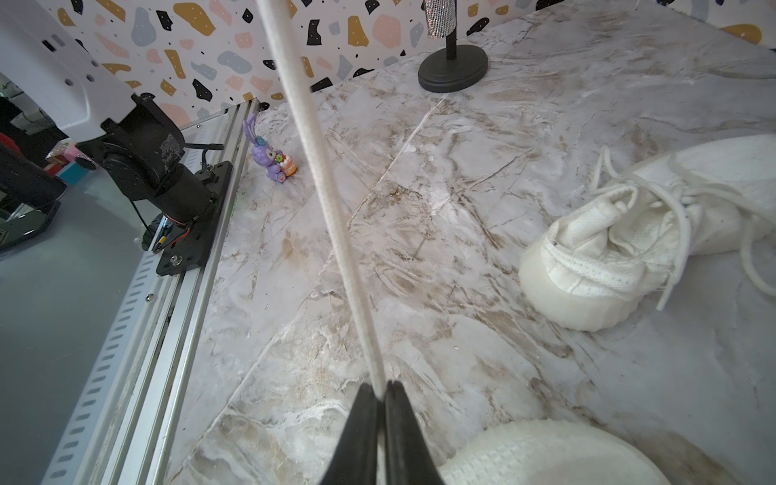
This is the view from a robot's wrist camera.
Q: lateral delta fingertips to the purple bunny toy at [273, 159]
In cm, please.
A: left by 16.2 centimeters
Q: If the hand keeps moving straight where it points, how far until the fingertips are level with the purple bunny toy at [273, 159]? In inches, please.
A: 13.4 inches
